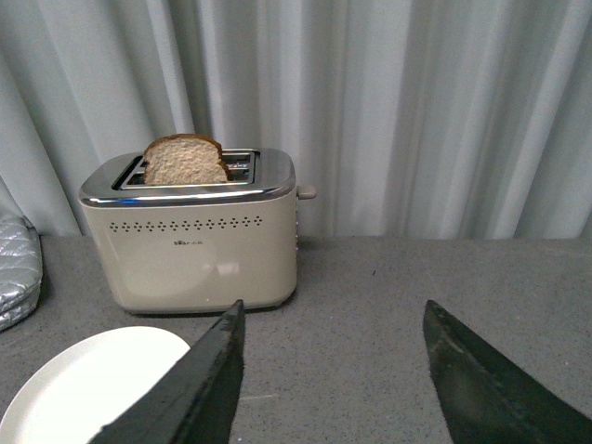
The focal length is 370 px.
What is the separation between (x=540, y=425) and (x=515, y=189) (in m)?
0.66

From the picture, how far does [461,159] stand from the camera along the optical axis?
1.941 ft

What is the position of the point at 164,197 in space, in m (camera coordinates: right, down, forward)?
(-0.141, -0.026, 0.397)

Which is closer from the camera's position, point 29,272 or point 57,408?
point 57,408

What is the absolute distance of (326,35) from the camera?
0.54 meters

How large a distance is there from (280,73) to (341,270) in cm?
31.5

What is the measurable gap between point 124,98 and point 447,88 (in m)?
0.49

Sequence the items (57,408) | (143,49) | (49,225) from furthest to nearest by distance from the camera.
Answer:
(49,225) > (143,49) > (57,408)

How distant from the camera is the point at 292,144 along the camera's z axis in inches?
23.72

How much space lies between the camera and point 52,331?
18.65 inches

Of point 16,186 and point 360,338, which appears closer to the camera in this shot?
point 360,338

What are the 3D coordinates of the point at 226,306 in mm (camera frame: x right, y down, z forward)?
(-90, 109, 477)

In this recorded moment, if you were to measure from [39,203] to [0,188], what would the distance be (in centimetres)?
6.2

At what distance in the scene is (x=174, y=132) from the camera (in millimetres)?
600

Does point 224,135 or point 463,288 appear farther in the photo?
point 224,135

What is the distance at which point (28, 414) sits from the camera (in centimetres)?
36.7

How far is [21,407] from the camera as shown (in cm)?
36.8

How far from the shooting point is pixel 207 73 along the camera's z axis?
1.789ft

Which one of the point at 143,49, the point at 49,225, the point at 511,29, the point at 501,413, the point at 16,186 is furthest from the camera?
the point at 49,225

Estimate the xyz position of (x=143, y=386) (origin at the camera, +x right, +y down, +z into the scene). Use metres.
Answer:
(-0.166, 0.180, 0.398)

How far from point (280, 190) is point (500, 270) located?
391mm

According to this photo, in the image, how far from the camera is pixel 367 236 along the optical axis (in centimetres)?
66.7

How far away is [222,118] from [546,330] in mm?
538
